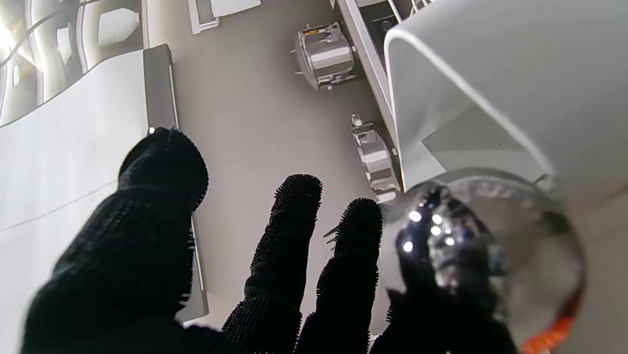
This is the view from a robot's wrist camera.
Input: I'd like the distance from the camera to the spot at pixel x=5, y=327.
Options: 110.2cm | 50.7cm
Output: 50.7cm
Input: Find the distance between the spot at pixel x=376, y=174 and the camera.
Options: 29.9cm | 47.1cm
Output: 47.1cm
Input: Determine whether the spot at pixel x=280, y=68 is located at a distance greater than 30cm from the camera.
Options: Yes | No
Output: Yes
